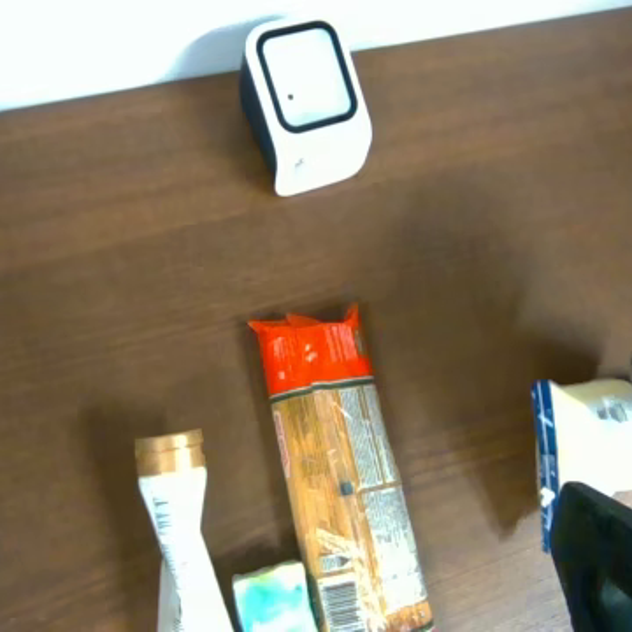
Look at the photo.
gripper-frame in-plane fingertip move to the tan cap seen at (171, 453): 0.072 m to the left, then 0.182 m down.
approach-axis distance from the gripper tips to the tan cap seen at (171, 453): 0.237 m.
